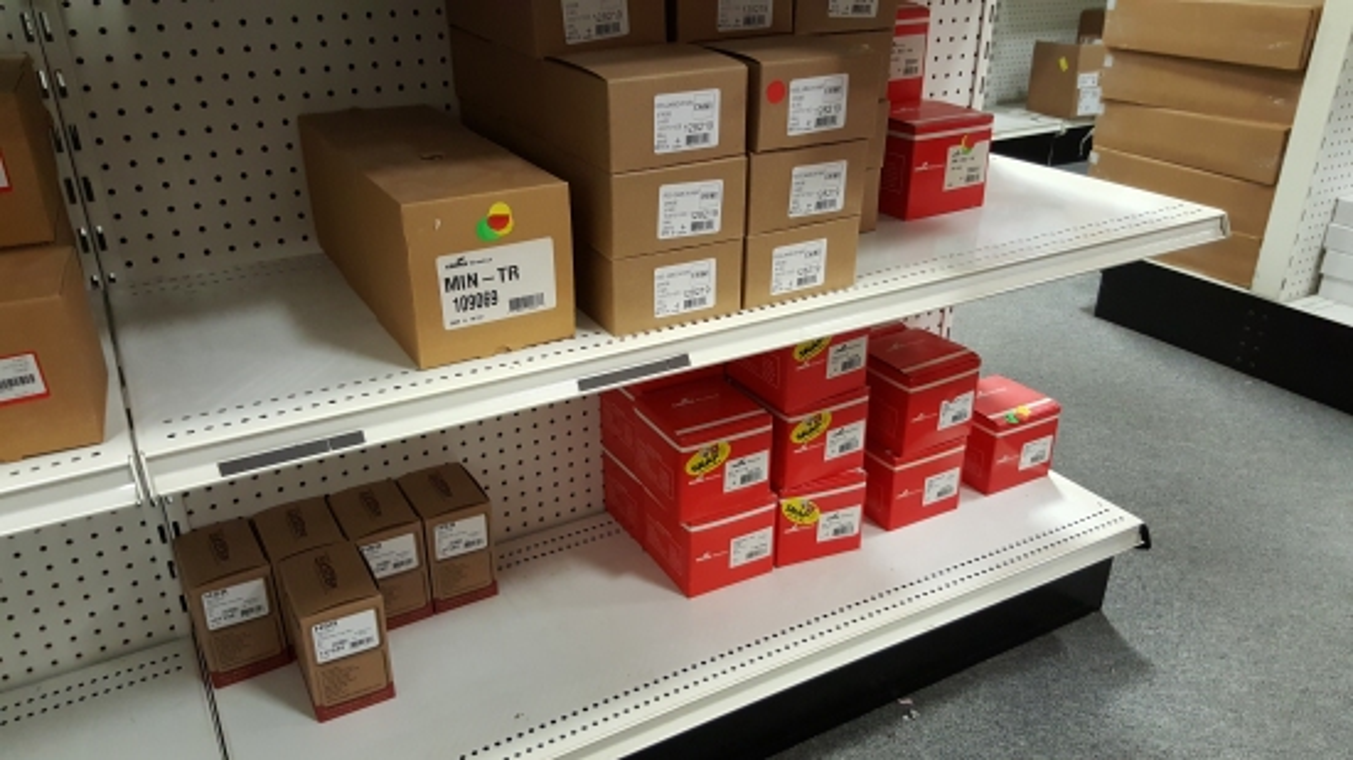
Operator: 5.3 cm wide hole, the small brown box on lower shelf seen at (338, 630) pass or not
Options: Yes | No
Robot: No
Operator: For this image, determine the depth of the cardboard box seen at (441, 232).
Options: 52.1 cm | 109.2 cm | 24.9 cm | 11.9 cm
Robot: 109.2 cm
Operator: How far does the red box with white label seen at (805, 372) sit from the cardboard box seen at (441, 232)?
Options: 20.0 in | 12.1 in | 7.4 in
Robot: 20.0 in
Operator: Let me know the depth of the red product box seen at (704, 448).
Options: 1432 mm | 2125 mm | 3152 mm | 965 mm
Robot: 1432 mm
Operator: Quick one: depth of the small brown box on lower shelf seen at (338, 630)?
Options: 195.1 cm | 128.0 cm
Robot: 128.0 cm
